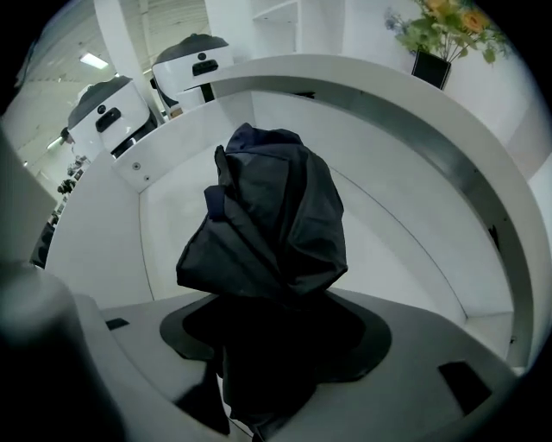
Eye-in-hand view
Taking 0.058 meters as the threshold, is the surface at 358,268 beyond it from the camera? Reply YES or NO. YES
